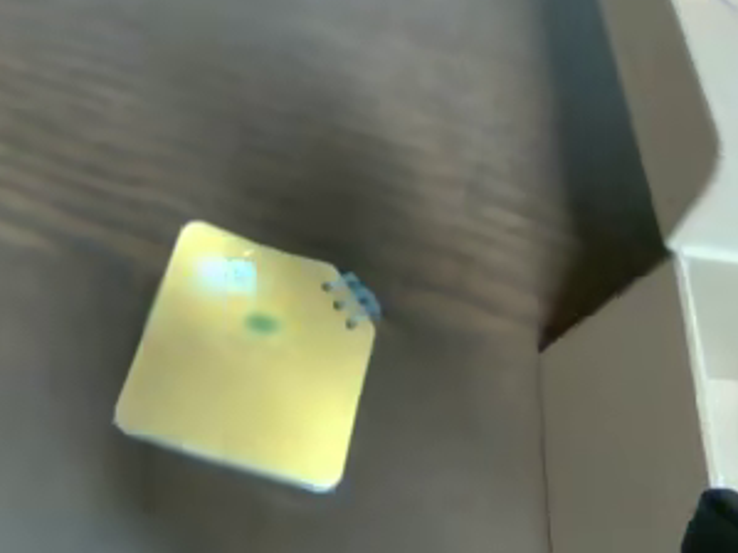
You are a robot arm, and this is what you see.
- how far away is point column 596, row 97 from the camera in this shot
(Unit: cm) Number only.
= 38.3
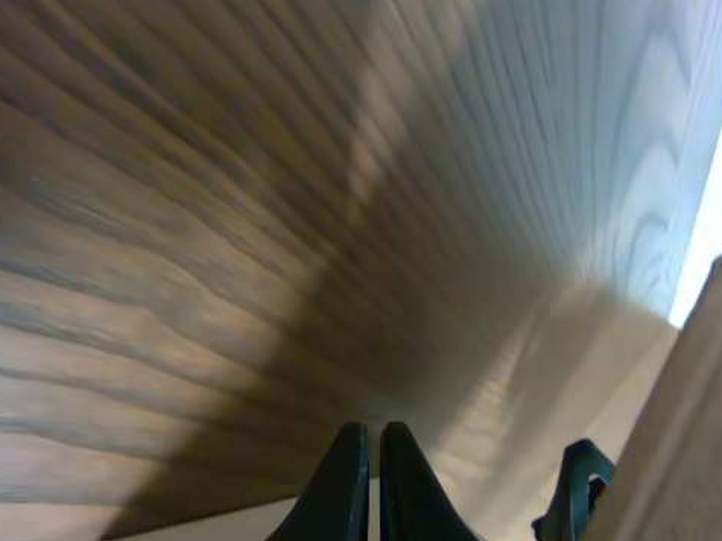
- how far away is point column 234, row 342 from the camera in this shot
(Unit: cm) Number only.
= 12.6
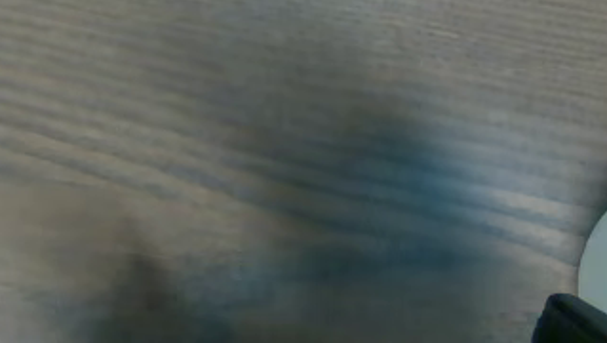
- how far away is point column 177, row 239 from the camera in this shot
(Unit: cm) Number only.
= 18.5
